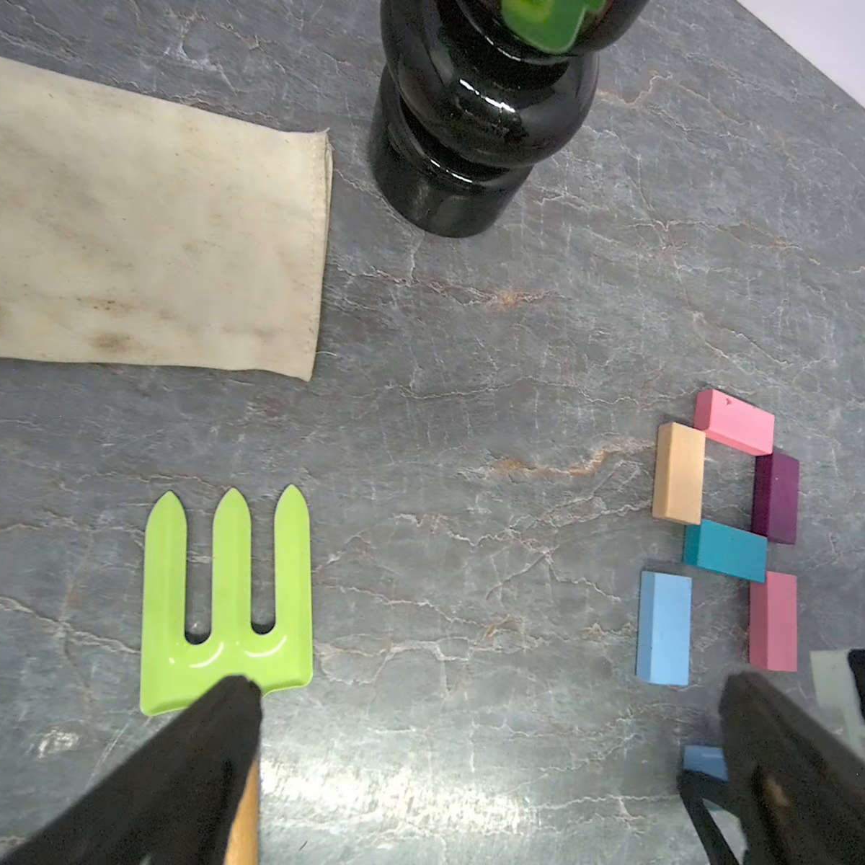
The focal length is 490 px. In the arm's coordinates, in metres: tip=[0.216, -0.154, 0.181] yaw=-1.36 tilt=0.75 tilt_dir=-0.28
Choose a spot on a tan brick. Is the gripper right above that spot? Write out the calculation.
Tan brick: pixel (677, 471)
Going straight down, the gripper lands at: (347, 589)
Offset right in the image ≈ 0.206 m
Offset up in the image ≈ 0.061 m
Image right, in the arm's axes = (cos(yaw), sin(yaw)) = (cos(-1.36), sin(-1.36)) = (0.209, -0.978)
Image up, in the arm's axes = (-sin(yaw), cos(yaw)) = (0.978, 0.209)
Move = offset right · image right + offset up · image up = 0.206 · (0.209, -0.978) + 0.061 · (0.978, 0.209) = (0.103, -0.189) m
New position = tip + move = (0.216, -0.154) + (0.103, -0.189) = (0.319, -0.343) m
Distance to move = √(0.103² + (-0.189)²) = 0.215 m
Lined up (within 0.02 m)? 0.215 ≥ 0.02, so no
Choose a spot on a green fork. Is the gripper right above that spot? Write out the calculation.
Green fork: pixel (227, 605)
Going straight down, the gripper lands at: (347, 589)
Offset right in the image ≈ -0.054 m
Offset up in the image ≈ -0.004 m
Image right, in the arm's axes = (cos(yaw), sin(yaw)) = (cos(-1.36), sin(-1.36)) = (0.209, -0.978)
Image up, in the arm's axes = (-sin(yaw), cos(yaw)) = (0.978, 0.209)
Move = offset right · image right + offset up · image up = -0.054 · (0.209, -0.978) + (-0.004) · (0.978, 0.209) = (-0.015, 0.052) m
New position = tip + move = (0.216, -0.154) + (-0.015, 0.052) = (0.201, -0.102) m
Distance to move = √((-0.015)² + 0.052²) = 0.054 m
Lined up (within 0.02 m)? 0.054 ≥ 0.02, so no
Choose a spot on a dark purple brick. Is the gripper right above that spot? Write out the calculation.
Dark purple brick: pixel (776, 494)
Going straight down, the gripper lands at: (347, 589)
Offset right in the image ≈ 0.297 m
Offset up in the image ≈ 0.048 m
Image right, in the arm's axes = (cos(yaw), sin(yaw)) = (cos(-1.36), sin(-1.36)) = (0.209, -0.978)
Image up, in the arm's axes = (-sin(yaw), cos(yaw)) = (0.978, 0.209)
Move = offset right · image right + offset up · image up = 0.297 · (0.209, -0.978) + 0.048 · (0.978, 0.209) = (0.109, -0.280) m
New position = tip + move = (0.216, -0.154) + (0.109, -0.280) = (0.325, -0.434) m
Distance to move = √(0.109² + (-0.280)²) = 0.300 m
Lined up (within 0.02 m)? 0.300 ≥ 0.02, so no
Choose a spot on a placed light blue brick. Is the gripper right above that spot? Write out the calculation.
Placed light blue brick: pixel (665, 627)
Going straight down, the gripper lands at: (347, 589)
Offset right in the image ≈ 0.187 m
Offset up in the image ≈ -0.029 m
Image right, in the arm's axes = (cos(yaw), sin(yaw)) = (cos(-1.36), sin(-1.36)) = (0.209, -0.978)
Image up, in the arm's axes = (-sin(yaw), cos(yaw)) = (0.978, 0.209)
Move = offset right · image right + offset up · image up = 0.187 · (0.209, -0.978) + (-0.029) · (0.978, 0.209) = (0.011, -0.189) m
New position = tip + move = (0.216, -0.154) + (0.011, -0.189) = (0.227, -0.343) m
Distance to move = √(0.011² + (-0.189)²) = 0.189 m
Lined up (within 0.02 m)? 0.189 ≥ 0.02, so no
